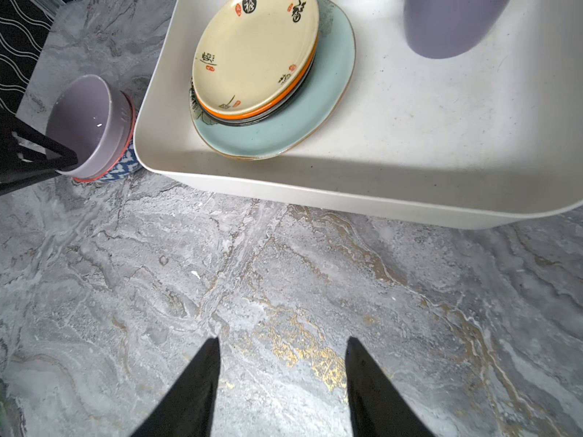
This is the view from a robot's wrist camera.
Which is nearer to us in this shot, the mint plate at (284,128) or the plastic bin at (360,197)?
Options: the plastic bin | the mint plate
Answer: the plastic bin
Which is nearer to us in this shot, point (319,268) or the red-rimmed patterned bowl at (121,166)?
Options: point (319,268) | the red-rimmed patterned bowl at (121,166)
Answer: point (319,268)
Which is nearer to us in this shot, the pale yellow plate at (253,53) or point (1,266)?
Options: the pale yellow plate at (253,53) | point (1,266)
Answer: the pale yellow plate at (253,53)
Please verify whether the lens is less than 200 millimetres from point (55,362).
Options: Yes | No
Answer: No
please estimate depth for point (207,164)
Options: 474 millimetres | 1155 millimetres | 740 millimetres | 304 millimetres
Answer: 304 millimetres
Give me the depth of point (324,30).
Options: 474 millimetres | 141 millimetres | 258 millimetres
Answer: 258 millimetres
